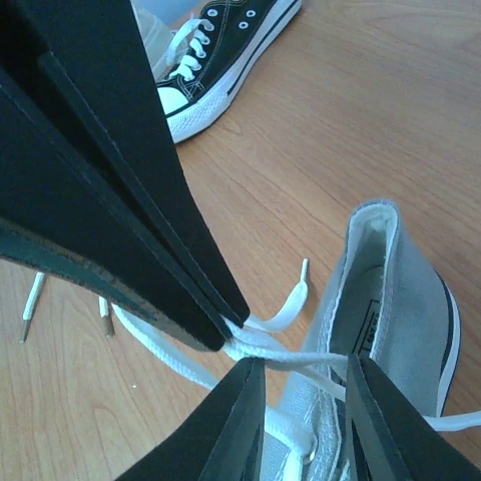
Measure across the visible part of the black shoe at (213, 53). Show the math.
Actual size ≈ 6.2 cm
Endpoints: (192, 38), (246, 77)
Apparent size = √((246 - 192)² + (77 - 38)²) = 67 px
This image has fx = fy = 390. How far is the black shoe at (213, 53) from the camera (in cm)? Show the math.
Depth = focal length · actual size / apparent size = 390 · 6.2 / 67 = 36.1 cm
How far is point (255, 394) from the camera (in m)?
0.080
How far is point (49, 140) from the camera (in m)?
0.061
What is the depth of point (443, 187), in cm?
24.2
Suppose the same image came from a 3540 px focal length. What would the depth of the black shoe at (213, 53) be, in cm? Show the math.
Depth = focal length · actual size / apparent size = 3540 · 6.2 / 67 = 327.6 cm
